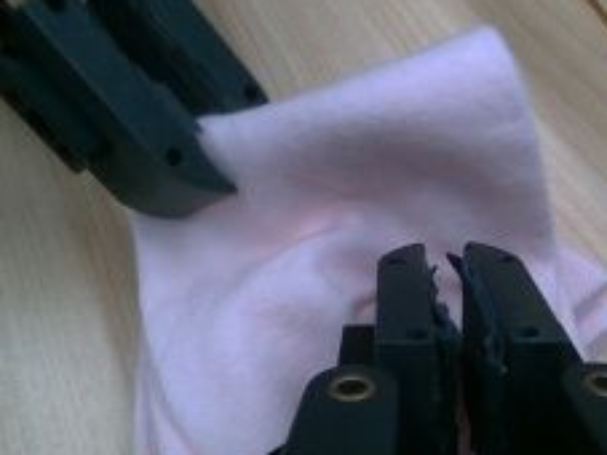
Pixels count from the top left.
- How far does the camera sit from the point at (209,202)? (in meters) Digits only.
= 0.091
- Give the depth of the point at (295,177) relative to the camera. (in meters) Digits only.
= 0.091
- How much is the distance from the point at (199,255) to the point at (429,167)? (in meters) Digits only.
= 0.040
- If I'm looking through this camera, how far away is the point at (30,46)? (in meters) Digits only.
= 0.091
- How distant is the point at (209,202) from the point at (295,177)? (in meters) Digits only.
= 0.013
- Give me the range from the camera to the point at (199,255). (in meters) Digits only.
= 0.097
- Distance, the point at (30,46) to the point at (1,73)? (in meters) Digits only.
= 0.007
